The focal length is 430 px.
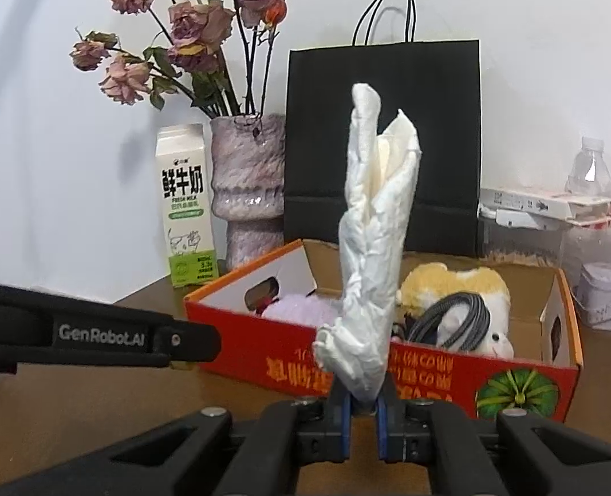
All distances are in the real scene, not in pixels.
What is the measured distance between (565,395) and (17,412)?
453mm

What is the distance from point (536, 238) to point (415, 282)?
18.9 cm

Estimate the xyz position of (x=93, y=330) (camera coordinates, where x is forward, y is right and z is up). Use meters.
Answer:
(0.113, -0.064, -0.023)

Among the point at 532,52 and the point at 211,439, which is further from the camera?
the point at 532,52

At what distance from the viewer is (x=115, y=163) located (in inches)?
33.07

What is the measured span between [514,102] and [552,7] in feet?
0.522

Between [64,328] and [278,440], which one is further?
[64,328]

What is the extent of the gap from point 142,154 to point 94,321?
2.519ft

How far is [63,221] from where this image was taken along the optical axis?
0.972 metres

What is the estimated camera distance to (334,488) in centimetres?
23.6

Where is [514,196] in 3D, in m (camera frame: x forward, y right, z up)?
(0.447, 0.238, 0.063)

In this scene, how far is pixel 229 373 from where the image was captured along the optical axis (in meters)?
0.366

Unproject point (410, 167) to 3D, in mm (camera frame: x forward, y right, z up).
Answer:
(100, 25, 20)

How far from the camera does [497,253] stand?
0.479 m

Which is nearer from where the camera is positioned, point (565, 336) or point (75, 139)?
point (565, 336)

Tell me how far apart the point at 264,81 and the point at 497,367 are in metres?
0.521

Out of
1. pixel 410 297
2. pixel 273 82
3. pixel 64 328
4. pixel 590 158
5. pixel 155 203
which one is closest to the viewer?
pixel 64 328

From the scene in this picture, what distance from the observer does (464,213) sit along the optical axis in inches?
18.26

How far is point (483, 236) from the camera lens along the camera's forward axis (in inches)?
18.81

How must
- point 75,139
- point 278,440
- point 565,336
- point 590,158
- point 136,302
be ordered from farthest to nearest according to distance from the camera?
point 75,139 → point 136,302 → point 590,158 → point 565,336 → point 278,440

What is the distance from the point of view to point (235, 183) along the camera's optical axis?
1.870 feet

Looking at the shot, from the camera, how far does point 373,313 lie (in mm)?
96

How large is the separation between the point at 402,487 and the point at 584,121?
517 mm
